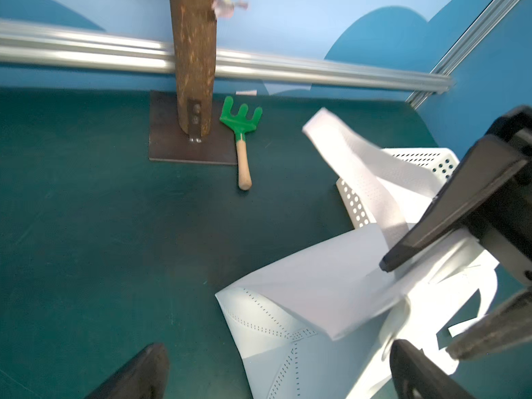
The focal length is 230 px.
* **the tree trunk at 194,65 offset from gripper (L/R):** 11 cm to the left
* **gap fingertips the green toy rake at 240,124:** 38 cm
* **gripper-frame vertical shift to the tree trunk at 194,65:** 11 cm up
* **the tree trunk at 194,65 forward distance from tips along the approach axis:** 26 cm
